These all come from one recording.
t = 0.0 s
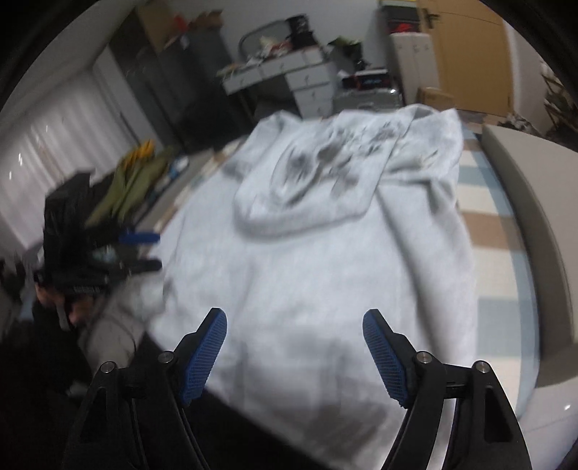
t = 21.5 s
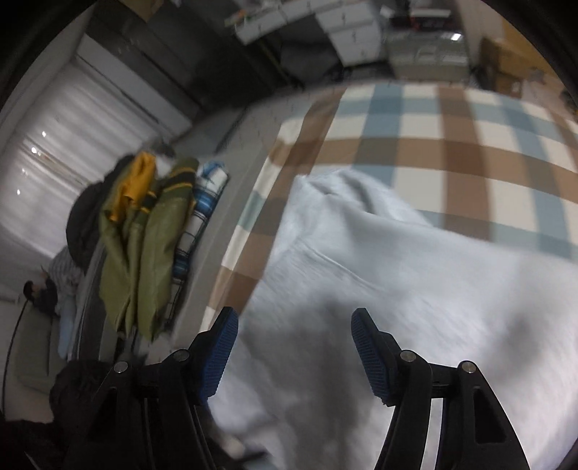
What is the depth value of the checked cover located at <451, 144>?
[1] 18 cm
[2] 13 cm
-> [1] 18 cm
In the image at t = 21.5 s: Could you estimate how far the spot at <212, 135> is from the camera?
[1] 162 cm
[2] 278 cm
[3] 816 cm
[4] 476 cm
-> [1] 162 cm
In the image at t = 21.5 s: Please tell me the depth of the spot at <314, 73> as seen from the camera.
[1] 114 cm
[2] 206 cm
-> [1] 114 cm
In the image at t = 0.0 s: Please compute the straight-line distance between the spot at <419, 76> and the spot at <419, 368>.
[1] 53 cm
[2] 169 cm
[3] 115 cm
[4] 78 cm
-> [2] 169 cm
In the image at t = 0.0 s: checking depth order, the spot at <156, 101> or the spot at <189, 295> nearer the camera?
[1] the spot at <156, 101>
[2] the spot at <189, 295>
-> [2] the spot at <189, 295>
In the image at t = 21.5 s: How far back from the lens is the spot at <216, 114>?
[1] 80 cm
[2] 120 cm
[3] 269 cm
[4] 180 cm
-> [4] 180 cm
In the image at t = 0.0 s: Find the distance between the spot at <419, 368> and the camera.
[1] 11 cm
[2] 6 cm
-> [2] 6 cm
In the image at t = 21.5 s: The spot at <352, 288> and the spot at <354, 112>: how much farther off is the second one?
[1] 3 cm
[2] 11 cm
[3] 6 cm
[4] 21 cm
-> [2] 11 cm
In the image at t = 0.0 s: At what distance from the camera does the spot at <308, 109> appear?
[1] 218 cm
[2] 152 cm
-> [2] 152 cm
